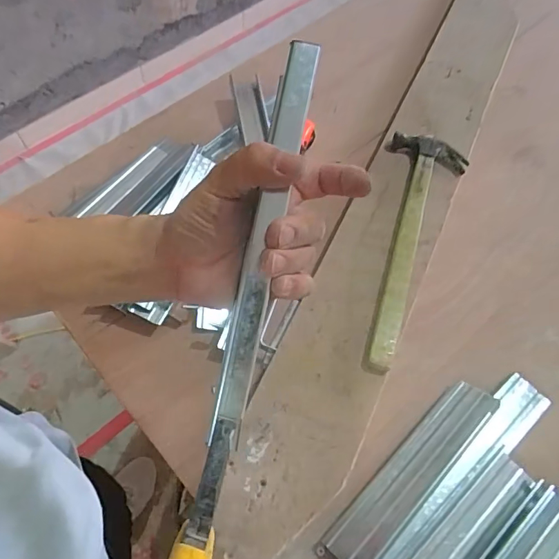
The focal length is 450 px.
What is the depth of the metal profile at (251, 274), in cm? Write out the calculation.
Edge pixels: (304, 42), (226, 423)
Physical span across the line of sight ≈ 22.6 cm
Apparent span = √((304 - 226)² + (423 - 42)²) = 389 px
Depth = focal length · physical span / apparent span = 450 · 22.6 / 389 = 26.1 cm
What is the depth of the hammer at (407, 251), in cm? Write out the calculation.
Edge pixels: (449, 145), (363, 367)
Physical span across the line of sight ≈ 31.8 cm
Apparent span = √((449 - 363)² + (367 - 145)²) = 238 px
Depth = focal length · physical span / apparent span = 450 · 31.8 / 238 = 60.1 cm
